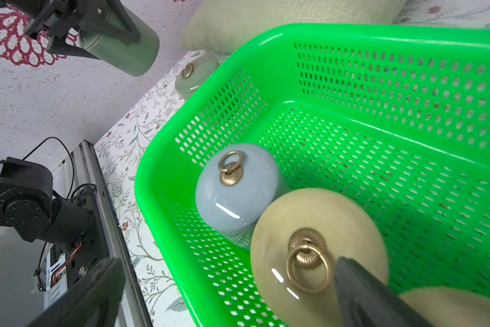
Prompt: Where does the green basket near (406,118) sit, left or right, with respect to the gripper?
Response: Right for the green basket near (406,118).

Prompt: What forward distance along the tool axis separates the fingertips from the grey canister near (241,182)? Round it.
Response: The grey canister near (241,182) is 9 centimetres ahead.

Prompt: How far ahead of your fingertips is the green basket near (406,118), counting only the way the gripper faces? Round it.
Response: Roughly 15 centimetres ahead of the tips.

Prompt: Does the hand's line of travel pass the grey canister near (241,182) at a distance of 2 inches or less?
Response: Yes

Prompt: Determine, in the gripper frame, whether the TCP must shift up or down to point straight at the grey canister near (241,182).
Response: Move the gripper down.

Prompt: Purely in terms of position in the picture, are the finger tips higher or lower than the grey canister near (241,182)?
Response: The finger tips are lower in the picture.

